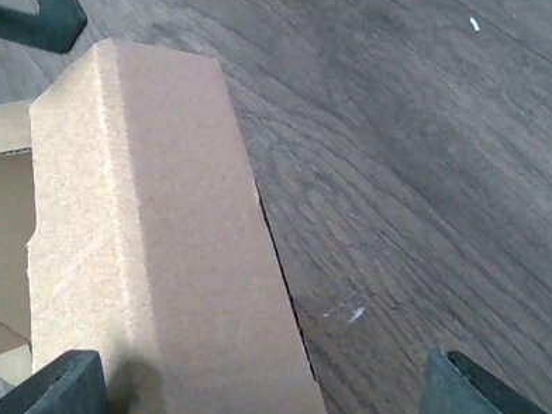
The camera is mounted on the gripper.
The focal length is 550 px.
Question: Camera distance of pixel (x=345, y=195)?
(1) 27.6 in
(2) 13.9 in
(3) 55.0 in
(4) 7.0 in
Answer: (2)

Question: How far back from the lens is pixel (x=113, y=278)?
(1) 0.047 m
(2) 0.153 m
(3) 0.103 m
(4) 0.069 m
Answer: (3)

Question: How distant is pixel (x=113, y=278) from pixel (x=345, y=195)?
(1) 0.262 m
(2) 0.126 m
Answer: (1)

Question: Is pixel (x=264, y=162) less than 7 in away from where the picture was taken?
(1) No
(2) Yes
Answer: (1)

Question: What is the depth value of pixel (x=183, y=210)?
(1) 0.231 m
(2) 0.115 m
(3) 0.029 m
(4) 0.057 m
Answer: (2)

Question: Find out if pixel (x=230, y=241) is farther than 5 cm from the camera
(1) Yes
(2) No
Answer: (1)

